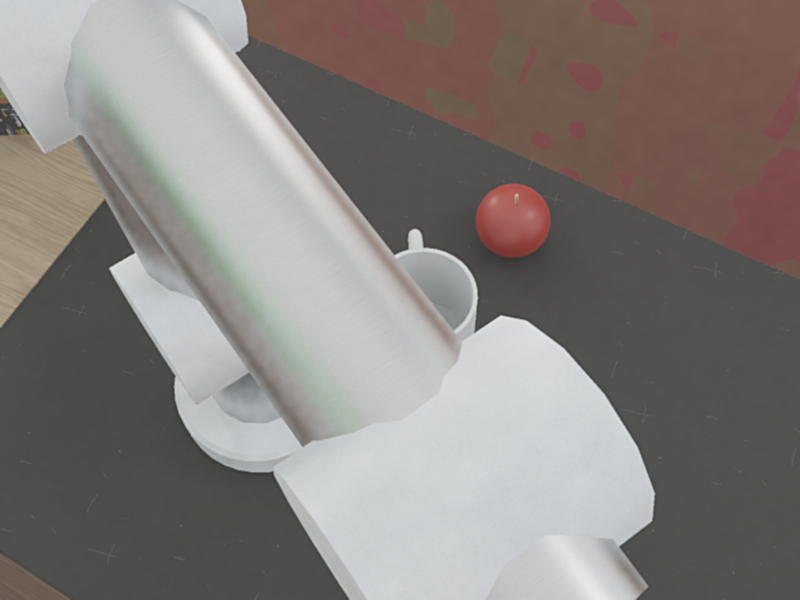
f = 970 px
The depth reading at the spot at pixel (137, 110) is 41.7 centimeters.
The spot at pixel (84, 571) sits 73.8 centimeters from the camera.
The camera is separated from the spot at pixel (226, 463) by 76.5 centimeters.
